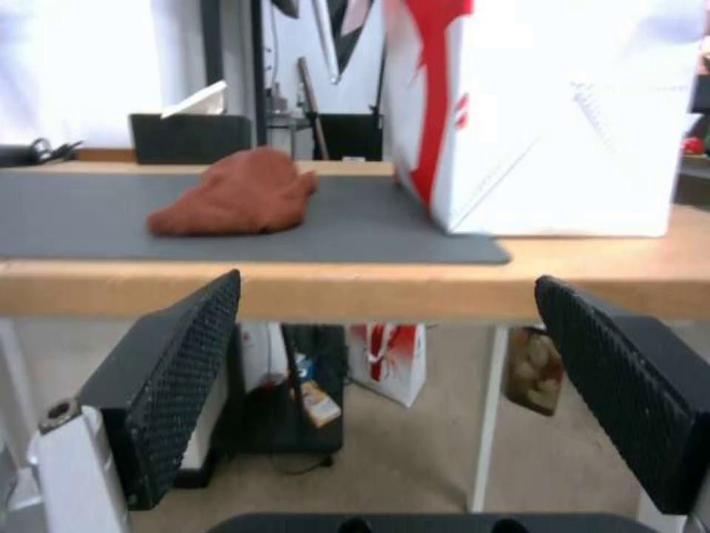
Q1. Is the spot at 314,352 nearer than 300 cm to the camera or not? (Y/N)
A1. Y

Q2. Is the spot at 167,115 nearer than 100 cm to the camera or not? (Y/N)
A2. Y

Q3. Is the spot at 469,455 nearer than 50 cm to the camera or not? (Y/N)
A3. N

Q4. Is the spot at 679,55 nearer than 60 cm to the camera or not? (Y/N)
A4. Y

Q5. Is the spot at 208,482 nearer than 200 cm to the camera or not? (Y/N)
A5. Y

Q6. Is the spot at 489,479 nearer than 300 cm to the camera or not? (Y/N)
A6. Y

